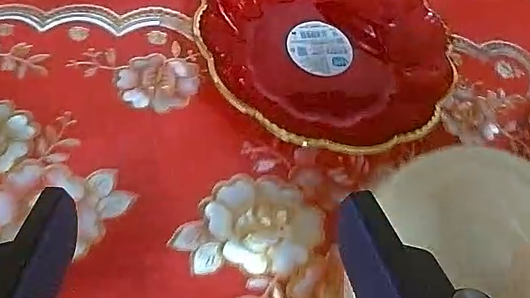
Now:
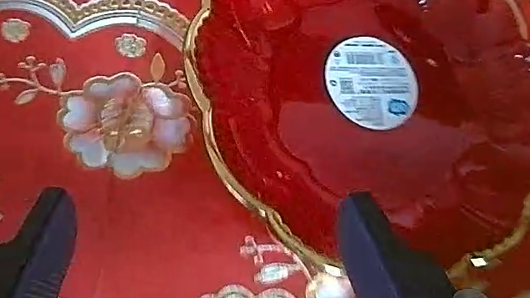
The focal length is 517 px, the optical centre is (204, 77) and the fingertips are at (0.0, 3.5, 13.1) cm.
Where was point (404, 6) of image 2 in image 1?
out of view
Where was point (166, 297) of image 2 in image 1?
[195, 182]
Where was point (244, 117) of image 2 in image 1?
[237, 71]
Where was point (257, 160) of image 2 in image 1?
[250, 95]
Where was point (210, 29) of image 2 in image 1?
[207, 20]
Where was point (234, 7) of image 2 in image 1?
[221, 6]
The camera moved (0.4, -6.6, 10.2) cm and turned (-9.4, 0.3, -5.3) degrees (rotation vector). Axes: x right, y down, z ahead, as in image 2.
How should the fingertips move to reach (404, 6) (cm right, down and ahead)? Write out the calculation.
Match in image 1: out of view, so can't triangulate
Estimated depth ≈ 22.5 cm
Right of the camera ≈ 9.2 cm
Down from the camera ≈ -3.3 cm
From the fingertips = (right, down, depth) - fingertips = (9.2, -3.3, 22.5) - (0.0, 3.5, 13.1) = (9.2, -6.8, 9.4) cm
Between the fingers? no
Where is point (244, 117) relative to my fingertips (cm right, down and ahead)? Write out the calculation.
Match in image 1: (237, 71)
Lens distortion: small
With the camera's turn undone = (237, 71) rotated by (9.4, -0.3, 5.3) degrees = (239, -12)
Shift in y = -12 - 117 = -129 px
Pixels from centre = -12 - 77 = -89 px
Depth = (focal length × move down - pixels from centre × move ahead) / shift = (517 × (-6.6) - (-89) × 10.2) / (-129) = (-3412.2 - (-907.8)) / (-129) = -2504.4 / (-129) = 19.4 cm
Right of the camera = (x - centre x) × depth / focal length = (244 - 204) × 19.4 / 517 = 1.5 cm
Down from the camera = (y - centre y) × depth / focal length = (117 - 77) × 19.4 / 517 = 1.5 cm
From the fingertips = (right, down, depth) - fingertips = (1.5, 1.5, 19.4) - (0.0, 3.5, 13.1) = (1.5, -2.0, 6.3) cm
Between the fingers? no
